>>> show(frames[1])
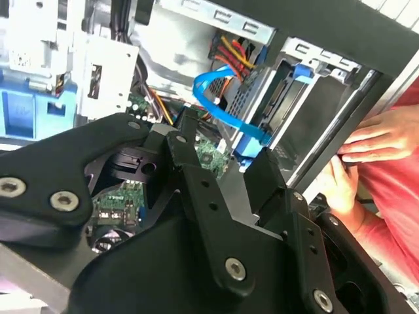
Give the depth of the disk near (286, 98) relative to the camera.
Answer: about 244 mm
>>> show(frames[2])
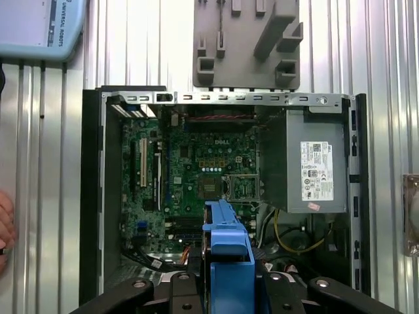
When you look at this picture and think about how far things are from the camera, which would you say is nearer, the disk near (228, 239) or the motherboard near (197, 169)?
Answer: the disk
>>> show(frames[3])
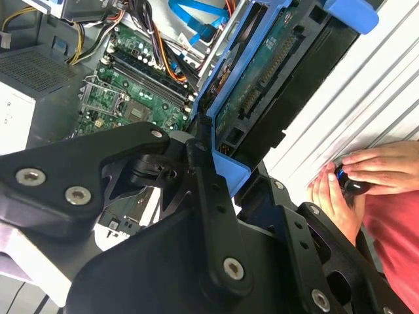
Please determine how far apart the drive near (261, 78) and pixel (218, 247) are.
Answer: about 77 mm
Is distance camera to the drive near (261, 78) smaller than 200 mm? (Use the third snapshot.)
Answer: yep
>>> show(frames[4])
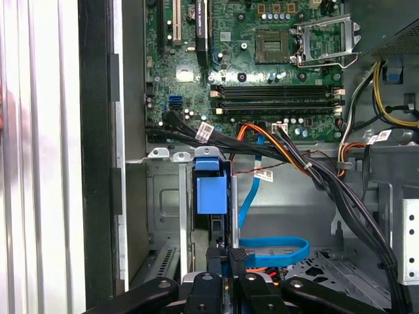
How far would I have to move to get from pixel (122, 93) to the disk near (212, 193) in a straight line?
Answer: about 93 mm
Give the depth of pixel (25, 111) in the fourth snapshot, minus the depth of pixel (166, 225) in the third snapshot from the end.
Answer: -102 mm
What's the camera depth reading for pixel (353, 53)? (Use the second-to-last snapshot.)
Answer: about 397 mm
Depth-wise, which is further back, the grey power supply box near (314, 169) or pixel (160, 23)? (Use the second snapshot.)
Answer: pixel (160, 23)
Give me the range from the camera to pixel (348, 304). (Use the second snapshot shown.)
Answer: about 99 mm
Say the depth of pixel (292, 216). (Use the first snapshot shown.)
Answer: about 102 mm
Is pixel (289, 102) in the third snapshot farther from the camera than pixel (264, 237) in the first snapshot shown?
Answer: yep
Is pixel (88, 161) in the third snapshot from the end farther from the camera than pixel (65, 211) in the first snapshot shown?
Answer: yep
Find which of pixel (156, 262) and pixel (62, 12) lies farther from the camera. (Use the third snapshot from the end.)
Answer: pixel (62, 12)
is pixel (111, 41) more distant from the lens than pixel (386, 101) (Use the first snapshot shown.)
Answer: nope
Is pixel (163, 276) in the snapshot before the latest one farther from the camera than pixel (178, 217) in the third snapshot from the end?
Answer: nope
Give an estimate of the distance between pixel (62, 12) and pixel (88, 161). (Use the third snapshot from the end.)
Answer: about 324 mm
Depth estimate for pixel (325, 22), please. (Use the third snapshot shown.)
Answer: about 95 mm
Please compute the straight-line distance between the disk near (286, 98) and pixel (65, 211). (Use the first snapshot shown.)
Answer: about 221 mm
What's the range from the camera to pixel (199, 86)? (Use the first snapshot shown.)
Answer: about 236 mm
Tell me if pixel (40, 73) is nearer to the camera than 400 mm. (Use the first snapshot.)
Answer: yep
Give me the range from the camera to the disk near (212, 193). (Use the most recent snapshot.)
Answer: about 185 mm
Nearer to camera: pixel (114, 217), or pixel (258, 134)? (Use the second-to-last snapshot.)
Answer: pixel (258, 134)
